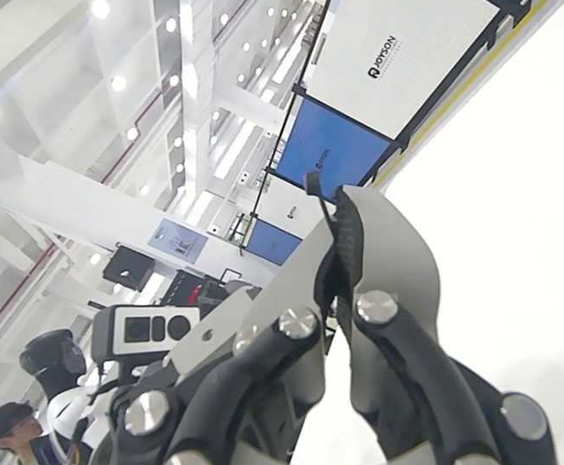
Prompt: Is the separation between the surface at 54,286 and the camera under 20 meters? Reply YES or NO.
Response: YES.

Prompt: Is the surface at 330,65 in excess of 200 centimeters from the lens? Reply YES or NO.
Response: YES.

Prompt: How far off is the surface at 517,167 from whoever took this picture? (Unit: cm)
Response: 32 centimeters.

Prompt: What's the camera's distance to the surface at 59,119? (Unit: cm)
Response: 693 centimeters.

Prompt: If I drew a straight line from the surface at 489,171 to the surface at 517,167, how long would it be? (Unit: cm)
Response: 5 centimeters.

